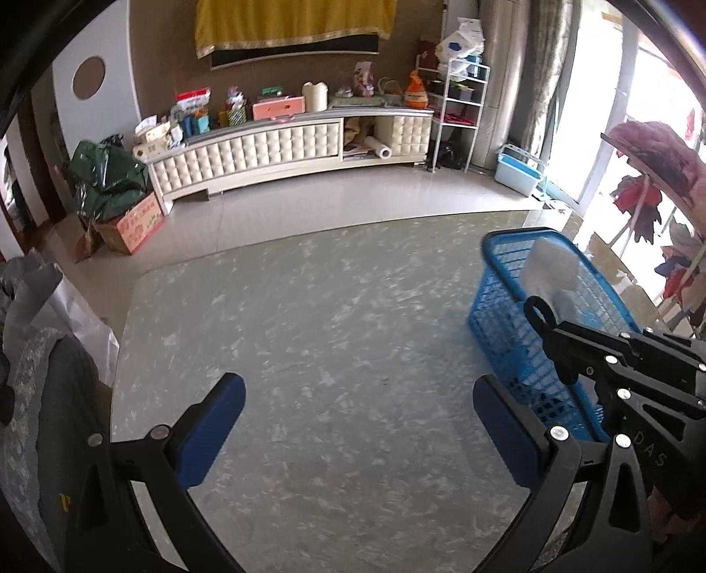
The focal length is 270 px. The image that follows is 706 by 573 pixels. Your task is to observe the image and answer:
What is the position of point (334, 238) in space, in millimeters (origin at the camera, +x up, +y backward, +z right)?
(96, -451, -36)

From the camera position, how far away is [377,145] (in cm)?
146.7

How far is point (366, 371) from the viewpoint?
30.1cm

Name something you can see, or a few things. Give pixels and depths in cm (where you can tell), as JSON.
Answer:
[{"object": "hair tie", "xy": [536, 309]}, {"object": "basket", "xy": [499, 309], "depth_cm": 26.7}]

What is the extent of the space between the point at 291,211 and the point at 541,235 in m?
1.128

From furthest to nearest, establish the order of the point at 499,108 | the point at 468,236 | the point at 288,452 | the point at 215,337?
the point at 499,108 > the point at 468,236 > the point at 215,337 > the point at 288,452

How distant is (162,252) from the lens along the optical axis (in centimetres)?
102.8

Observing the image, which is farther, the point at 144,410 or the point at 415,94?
the point at 415,94

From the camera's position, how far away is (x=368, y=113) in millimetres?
1220

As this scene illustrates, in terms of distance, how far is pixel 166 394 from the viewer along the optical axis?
25.9cm

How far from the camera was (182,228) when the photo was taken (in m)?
1.140

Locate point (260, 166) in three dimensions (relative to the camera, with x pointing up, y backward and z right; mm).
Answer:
(689, -1274, -515)

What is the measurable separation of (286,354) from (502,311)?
25.1 cm

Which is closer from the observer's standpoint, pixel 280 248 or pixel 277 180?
pixel 280 248

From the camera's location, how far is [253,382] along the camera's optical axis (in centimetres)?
28.3

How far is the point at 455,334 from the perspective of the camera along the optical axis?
33.6cm

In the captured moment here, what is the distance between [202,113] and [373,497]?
1541 millimetres

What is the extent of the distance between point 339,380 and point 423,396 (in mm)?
96
